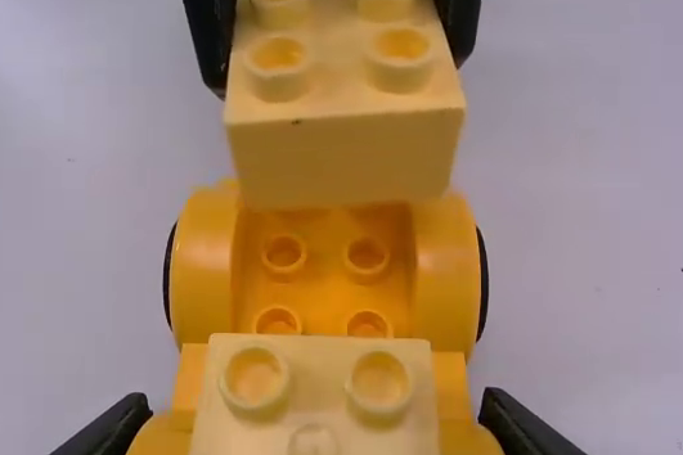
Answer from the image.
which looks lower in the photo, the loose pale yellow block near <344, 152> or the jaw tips the jaw tips
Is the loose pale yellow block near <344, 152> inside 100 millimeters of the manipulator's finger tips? yes
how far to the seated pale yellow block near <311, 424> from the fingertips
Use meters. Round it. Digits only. 0.03
